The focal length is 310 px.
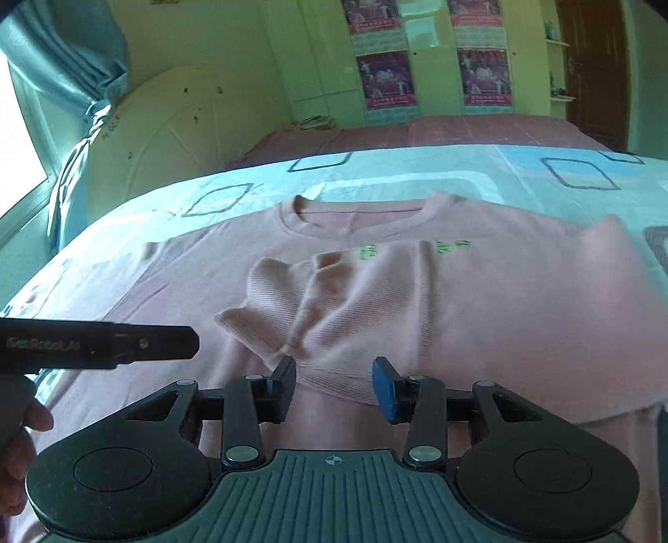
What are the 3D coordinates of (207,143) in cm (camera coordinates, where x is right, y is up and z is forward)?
(-61.3, 70.2, 129.4)

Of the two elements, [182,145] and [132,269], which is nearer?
[132,269]

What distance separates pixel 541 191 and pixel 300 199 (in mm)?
300

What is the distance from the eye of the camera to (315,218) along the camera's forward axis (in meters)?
0.34

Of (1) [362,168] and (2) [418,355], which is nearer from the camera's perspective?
(2) [418,355]

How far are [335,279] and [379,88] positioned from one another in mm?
2296

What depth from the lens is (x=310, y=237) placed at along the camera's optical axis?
1.012ft

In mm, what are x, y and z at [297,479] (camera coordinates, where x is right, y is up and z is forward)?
(-7, -35, 50)

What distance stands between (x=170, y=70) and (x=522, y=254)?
1.49 meters

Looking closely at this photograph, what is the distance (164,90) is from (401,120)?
5.609 feet

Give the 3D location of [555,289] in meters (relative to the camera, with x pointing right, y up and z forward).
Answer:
(0.157, 0.000, 0.184)

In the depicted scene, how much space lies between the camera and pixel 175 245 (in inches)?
14.13

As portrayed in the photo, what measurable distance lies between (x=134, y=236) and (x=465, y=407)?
54.5 centimetres

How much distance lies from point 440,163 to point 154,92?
1.21m

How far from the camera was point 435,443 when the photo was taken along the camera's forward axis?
61 mm

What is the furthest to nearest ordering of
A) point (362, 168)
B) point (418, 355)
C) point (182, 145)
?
point (182, 145)
point (362, 168)
point (418, 355)

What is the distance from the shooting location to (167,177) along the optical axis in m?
1.08

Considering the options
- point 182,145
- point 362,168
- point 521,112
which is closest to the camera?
point 362,168

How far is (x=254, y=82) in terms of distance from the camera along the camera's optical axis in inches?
64.39

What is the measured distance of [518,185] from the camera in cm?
31.8

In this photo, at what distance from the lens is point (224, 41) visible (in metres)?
1.32

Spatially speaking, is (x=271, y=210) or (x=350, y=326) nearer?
(x=350, y=326)

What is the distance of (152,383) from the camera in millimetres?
190
